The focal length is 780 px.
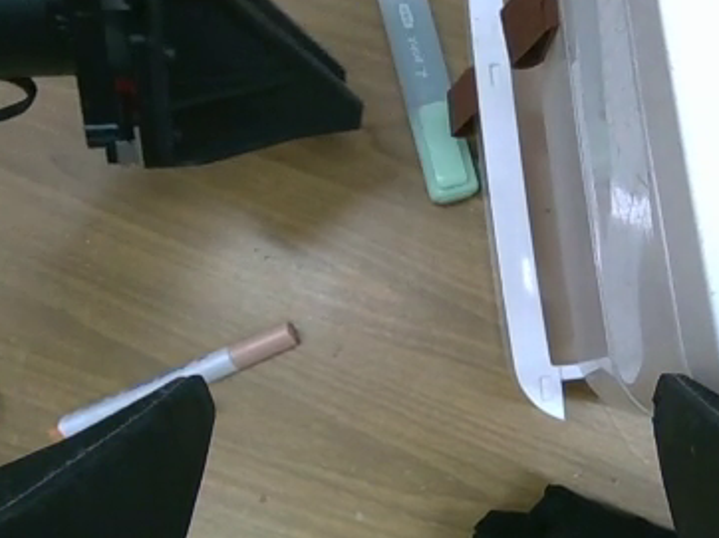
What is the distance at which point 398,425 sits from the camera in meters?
0.369

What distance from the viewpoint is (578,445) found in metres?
0.355

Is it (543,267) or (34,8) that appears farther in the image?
(543,267)

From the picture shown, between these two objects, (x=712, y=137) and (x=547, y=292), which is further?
(x=547, y=292)

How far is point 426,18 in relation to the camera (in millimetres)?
378

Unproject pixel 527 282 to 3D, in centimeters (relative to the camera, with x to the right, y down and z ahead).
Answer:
(6.4, 0.5, 29.3)

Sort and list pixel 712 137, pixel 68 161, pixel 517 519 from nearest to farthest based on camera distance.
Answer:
1. pixel 712 137
2. pixel 517 519
3. pixel 68 161

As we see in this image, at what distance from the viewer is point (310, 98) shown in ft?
0.995

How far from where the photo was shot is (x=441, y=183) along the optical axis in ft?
1.194

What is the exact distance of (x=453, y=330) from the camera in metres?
0.370

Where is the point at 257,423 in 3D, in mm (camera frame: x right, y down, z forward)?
(-48, 74, 379)

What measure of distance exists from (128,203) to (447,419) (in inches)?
7.46

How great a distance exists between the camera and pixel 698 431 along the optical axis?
116 mm

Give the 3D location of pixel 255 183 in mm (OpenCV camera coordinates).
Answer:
(-50, -42, 394)

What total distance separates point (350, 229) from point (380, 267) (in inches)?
0.93

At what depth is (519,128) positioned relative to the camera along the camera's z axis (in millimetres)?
301

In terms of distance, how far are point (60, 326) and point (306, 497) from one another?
0.147 meters

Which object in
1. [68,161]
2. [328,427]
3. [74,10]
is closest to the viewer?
[74,10]

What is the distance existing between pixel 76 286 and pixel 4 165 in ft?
0.238

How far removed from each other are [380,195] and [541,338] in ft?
0.418

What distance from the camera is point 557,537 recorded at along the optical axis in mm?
292

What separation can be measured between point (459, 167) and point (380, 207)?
0.148 ft

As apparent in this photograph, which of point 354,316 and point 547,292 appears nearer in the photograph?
point 547,292
